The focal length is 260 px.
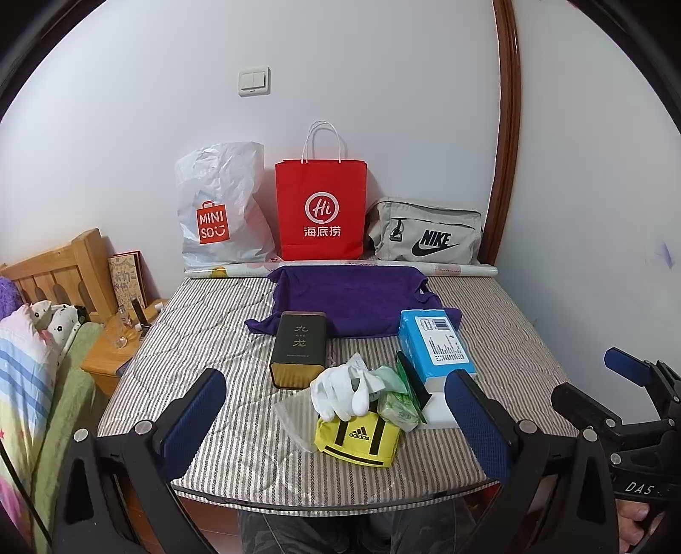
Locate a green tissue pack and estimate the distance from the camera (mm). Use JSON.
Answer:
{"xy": [398, 411], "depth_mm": 298}

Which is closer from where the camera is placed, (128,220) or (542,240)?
(542,240)

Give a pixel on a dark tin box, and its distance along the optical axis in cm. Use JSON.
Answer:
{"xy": [300, 347], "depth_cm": 37.3}

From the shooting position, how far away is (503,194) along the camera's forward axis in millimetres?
720

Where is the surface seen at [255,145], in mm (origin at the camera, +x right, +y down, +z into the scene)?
(-198, -367, 541)

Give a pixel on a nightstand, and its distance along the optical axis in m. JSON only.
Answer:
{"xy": [115, 354], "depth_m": 0.593}

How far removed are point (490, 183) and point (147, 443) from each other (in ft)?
3.317

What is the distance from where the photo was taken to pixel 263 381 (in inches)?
15.40

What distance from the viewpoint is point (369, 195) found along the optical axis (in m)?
0.749

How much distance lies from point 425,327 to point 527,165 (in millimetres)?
678

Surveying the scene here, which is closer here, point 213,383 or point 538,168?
point 213,383

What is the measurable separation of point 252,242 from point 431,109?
0.654m

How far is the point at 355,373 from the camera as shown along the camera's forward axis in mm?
302

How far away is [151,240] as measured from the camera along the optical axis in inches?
28.72

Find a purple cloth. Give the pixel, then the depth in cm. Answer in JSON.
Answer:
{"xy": [353, 298], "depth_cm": 58.2}

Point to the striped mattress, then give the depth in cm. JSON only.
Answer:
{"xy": [204, 337], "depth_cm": 46.3}

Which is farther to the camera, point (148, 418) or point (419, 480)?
point (148, 418)

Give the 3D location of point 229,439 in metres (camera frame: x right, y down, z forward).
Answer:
(-0.148, 0.198, 0.302)

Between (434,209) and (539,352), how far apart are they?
18.39 inches

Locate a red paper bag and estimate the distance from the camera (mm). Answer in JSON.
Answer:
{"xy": [321, 211], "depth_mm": 643}

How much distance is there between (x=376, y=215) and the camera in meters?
0.710

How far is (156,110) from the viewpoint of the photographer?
0.499 meters

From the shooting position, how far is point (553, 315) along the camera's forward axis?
22.23 inches
